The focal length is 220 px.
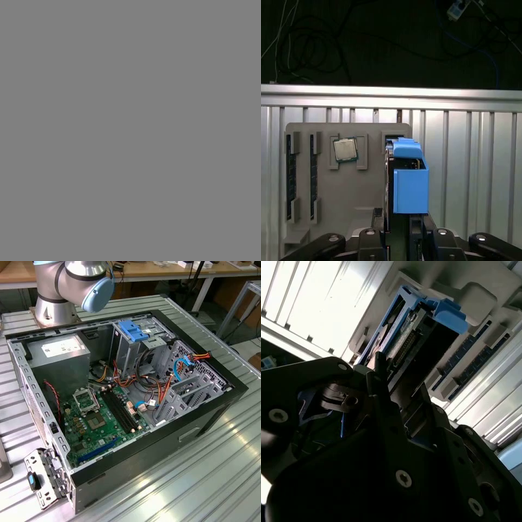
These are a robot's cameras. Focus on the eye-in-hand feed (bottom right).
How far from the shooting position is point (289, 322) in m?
0.332

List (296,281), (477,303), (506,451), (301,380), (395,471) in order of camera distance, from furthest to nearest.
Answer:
(506,451)
(296,281)
(477,303)
(301,380)
(395,471)

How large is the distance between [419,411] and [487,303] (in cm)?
12.7

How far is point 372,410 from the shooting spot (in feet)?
0.304

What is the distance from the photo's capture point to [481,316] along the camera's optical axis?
19.8 centimetres

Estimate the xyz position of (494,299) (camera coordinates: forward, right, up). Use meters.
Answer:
(0.191, 0.089, 0.080)

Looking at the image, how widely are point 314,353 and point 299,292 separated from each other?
98mm

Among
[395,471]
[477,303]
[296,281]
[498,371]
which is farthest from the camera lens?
[498,371]

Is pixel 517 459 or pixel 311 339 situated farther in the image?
pixel 517 459

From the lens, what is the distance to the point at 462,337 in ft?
1.146

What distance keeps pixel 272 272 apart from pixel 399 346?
27.8 cm

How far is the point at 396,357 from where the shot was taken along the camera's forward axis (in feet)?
0.443

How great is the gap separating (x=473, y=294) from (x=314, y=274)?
0.751 feet

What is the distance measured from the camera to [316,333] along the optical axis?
34.4cm

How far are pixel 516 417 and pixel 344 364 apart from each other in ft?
1.427

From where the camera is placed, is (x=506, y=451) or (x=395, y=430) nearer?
(x=395, y=430)

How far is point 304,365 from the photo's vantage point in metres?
0.097

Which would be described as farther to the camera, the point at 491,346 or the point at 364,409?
the point at 491,346

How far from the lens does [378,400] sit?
9.8 centimetres

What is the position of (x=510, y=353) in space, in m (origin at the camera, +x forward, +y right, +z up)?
(0.378, 0.202, 0.064)

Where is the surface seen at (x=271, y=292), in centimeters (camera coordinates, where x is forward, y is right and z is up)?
(30.9, -18.2, 14.9)

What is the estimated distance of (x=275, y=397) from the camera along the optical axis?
0.074m

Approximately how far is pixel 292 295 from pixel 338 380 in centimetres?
27.9
